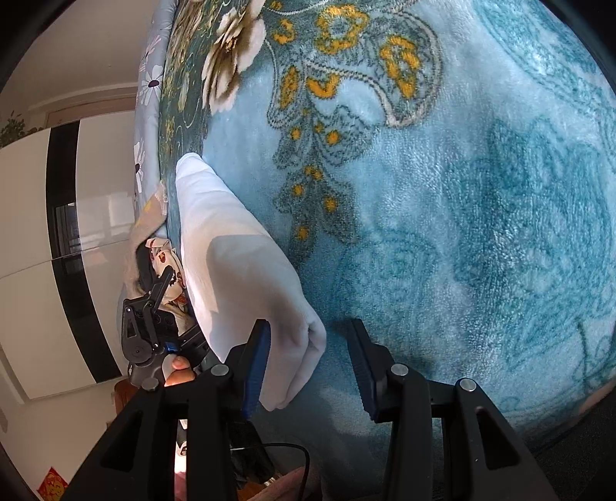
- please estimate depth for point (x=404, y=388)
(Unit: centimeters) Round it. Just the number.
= 6
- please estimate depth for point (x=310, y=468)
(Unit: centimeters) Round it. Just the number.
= 24
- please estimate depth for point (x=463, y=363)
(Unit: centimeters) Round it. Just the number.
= 8
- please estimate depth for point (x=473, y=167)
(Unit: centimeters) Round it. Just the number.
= 6
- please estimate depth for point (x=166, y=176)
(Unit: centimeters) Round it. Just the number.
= 45
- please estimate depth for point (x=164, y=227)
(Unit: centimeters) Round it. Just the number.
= 53
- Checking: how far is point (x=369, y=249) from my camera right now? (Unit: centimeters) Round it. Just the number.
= 11
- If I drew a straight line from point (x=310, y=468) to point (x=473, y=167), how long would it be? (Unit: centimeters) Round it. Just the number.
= 36
